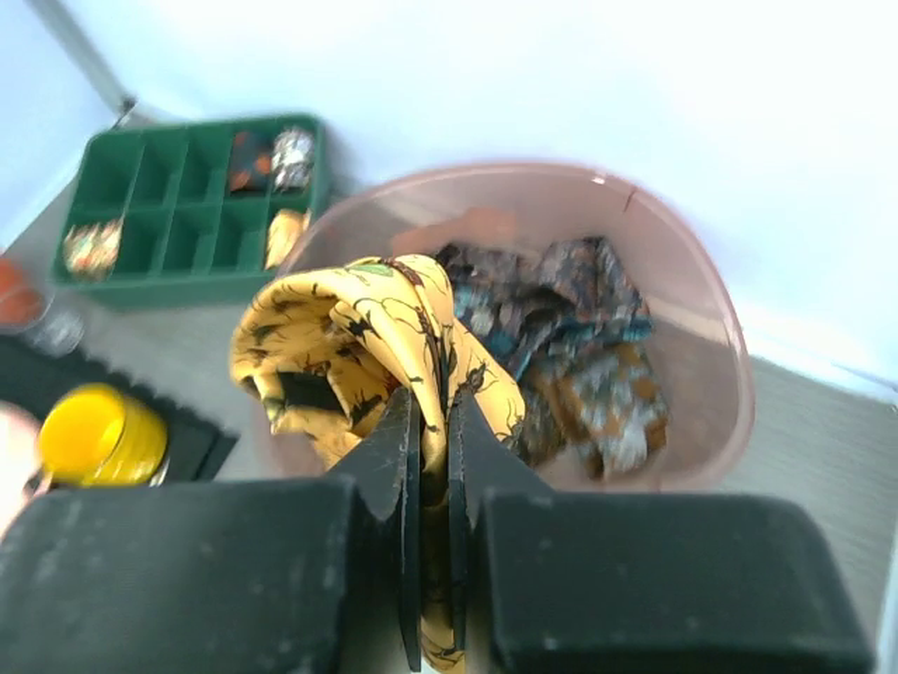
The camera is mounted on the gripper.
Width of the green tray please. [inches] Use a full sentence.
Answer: The green tray has a width of 12.4 inches.
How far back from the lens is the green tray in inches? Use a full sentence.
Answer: By my estimate, the green tray is 27.7 inches from the camera.
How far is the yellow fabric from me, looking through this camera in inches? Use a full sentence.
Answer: The estimated depth of the yellow fabric from the camera is 4.8 inches.
